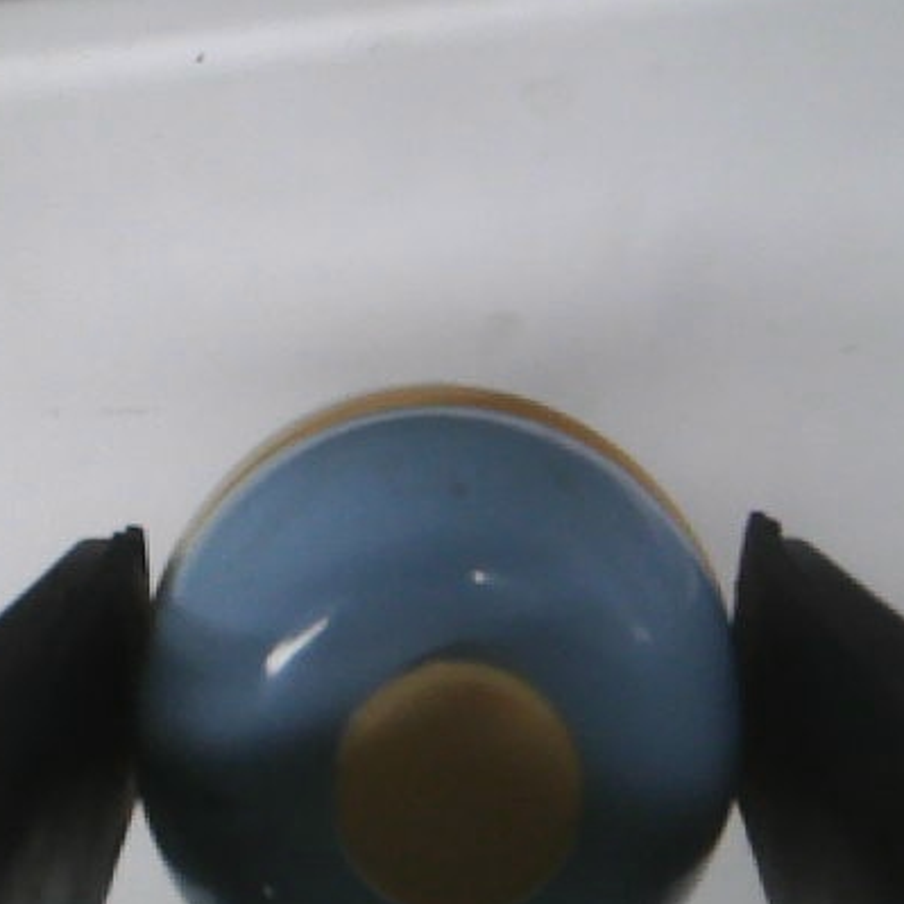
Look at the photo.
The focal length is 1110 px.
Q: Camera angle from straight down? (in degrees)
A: 3 deg.
